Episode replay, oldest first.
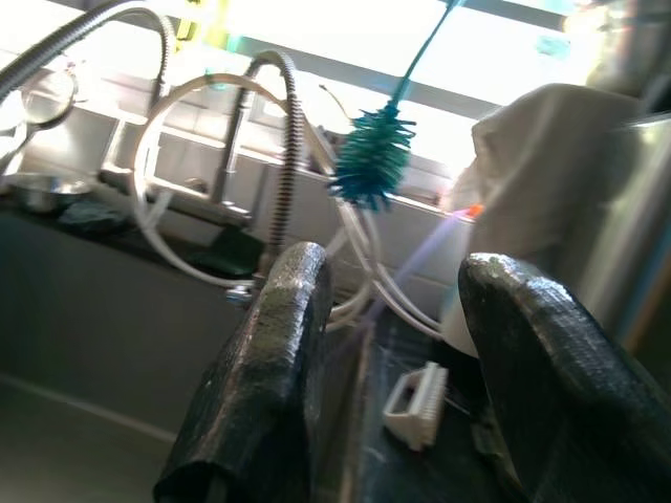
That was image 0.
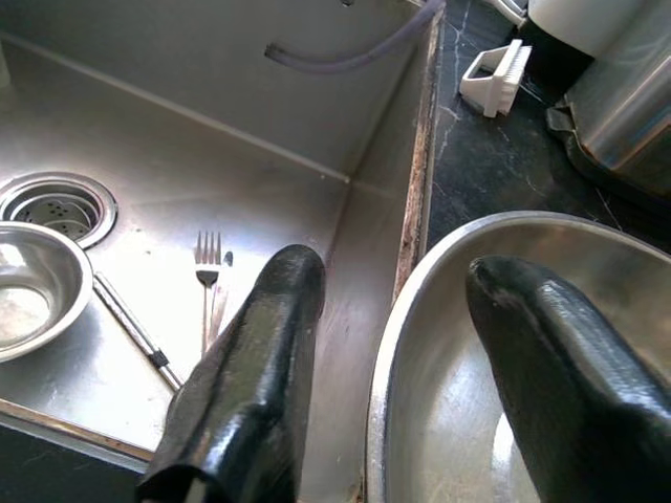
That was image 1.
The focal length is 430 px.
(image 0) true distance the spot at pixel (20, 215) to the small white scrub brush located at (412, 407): 50 cm
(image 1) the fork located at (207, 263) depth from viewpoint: 41 cm
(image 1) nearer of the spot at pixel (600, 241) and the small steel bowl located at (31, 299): the spot at pixel (600, 241)
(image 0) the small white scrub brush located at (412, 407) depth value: 28 cm
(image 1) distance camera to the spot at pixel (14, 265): 34 cm
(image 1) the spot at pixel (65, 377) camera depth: 32 cm
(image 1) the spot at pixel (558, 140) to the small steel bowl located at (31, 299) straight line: 42 cm
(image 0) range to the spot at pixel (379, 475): 25 cm
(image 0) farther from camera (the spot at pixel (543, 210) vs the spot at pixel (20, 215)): the spot at pixel (20, 215)
